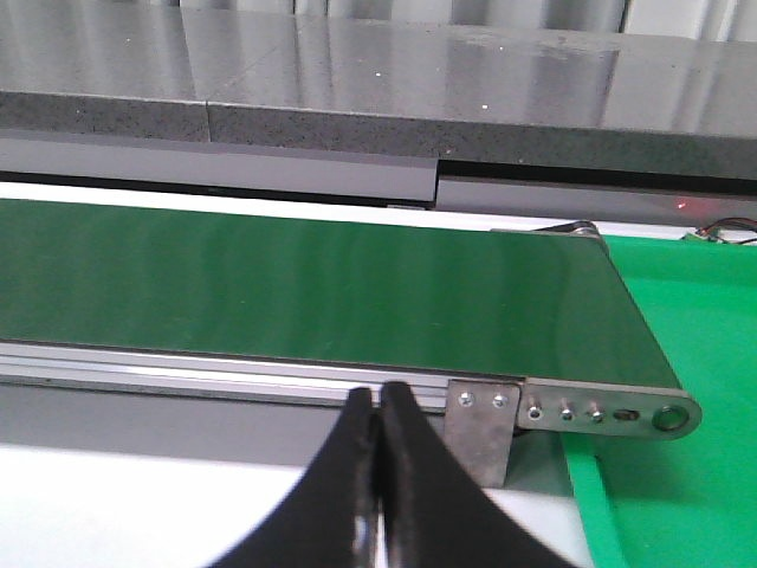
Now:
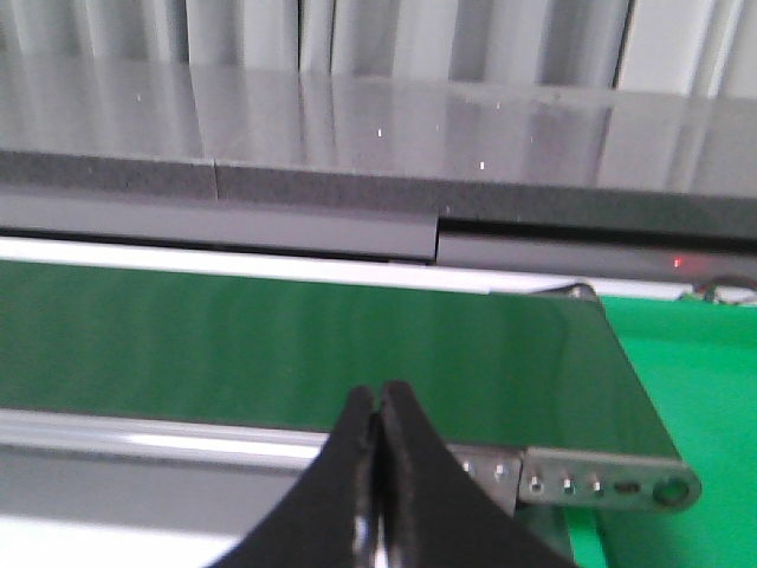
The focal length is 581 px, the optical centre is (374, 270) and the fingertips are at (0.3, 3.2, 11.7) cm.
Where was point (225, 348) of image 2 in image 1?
[223, 285]
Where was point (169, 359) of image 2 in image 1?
[167, 294]
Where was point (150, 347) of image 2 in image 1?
[147, 283]
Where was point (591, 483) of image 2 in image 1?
[590, 410]
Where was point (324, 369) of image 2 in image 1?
[324, 304]
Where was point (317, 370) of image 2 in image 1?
[317, 305]
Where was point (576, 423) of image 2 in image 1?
[576, 354]
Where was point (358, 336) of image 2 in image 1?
[357, 273]
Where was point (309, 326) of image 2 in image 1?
[307, 263]
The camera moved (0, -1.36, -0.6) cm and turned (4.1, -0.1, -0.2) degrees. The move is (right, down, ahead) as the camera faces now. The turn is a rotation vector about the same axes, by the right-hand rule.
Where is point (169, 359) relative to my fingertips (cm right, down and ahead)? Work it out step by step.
Match in image 1: (167, 294)
Lens distortion: small
Without the rotation = (167, 294) rotated by (-4.1, 0.1, 0.2) degrees = (167, 335)
Parallax in y = 335 - 359 = -24 px
Pixels from centre = 335 - 270 = 65 px
Depth = (focal length * move down - pixels from centre * move ahead) / parallax = (581 * (-1.36) - 65 * (-0.6)) / (-24) = (-790.16 - (-39)) / (-24) = -751.16 / (-24) = 31.3 cm
Right of the camera = (x - centre x) * depth / focal length = (169 - 374) * 31.3 / 581 = -11.0 cm
Down from the camera = (y - centre y) * depth / focal length = (359 - 270) * 31.3 / 581 = 4.8 cm
From the fingertips = (right, down, depth) - fingertips = (-11.0, 4.8, 31.3) - (0.3, 3.2, 11.7) = (-11.3, 1.6, 19.6) cm
Between the fingers? no
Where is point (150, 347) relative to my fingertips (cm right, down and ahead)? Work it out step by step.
Match in image 1: (147, 283)
Lens distortion: small
Without the rotation = (147, 283) rotated by (-4.1, 0.1, 0.2) degrees = (147, 324)
Parallax in y = 324 - 347 = -23 px
Pixels from centre = 324 - 270 = 54 px
Depth = (focal length * move down - pixels from centre * move ahead) / parallax = (581 * (-1.36) - 54 * (-0.6)) / (-23) = (-790.16 - (-32.4)) / (-23) = -757.76 / (-23) = 32.9 cm
Right of the camera = (x - centre x) * depth / focal length = (150 - 374) * 32.9 / 581 = -12.7 cm
Down from the camera = (y - centre y) * depth / focal length = (347 - 270) * 32.9 / 581 = 4.4 cm
From the fingertips = (right, down, depth) - fingertips = (-12.7, 4.4, 32.9) - (0.3, 3.2, 11.7) = (-13.0, 1.2, 21.2) cm
Between the fingers? no
